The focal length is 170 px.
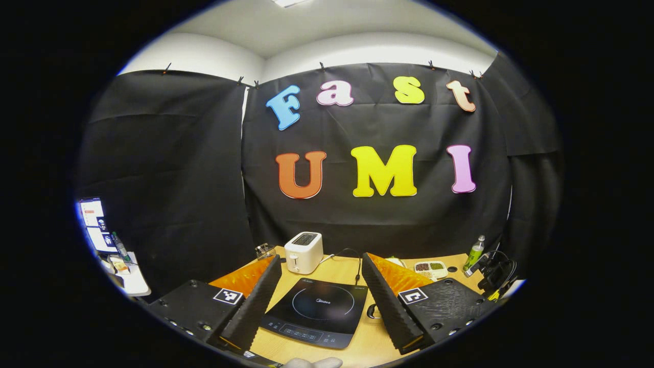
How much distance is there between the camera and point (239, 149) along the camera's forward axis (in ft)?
3.059

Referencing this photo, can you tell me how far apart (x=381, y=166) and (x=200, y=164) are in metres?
0.985

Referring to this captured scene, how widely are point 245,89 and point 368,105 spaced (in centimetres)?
96.4

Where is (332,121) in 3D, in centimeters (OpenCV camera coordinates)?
(3.5, -39.6, 81.0)

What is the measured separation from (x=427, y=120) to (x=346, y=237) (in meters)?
0.827

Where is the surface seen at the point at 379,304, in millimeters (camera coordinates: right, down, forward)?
(36, 91, 78)

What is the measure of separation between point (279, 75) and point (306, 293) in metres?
1.611

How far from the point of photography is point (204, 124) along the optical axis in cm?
71.5

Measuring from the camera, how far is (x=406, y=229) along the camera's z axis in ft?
2.362

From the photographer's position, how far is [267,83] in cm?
92.8

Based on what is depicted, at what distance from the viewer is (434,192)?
669mm

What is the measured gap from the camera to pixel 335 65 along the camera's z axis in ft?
2.618

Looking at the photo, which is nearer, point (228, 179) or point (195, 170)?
point (195, 170)

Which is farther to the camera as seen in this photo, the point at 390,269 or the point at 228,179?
the point at 228,179

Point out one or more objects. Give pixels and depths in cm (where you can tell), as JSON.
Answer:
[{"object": "boxy white toaster", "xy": [304, 252], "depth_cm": 58.0}, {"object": "induction cooktop", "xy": [316, 312]}]

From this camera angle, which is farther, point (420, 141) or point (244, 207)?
point (244, 207)

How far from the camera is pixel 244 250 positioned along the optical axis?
896 mm

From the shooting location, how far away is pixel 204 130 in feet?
2.363
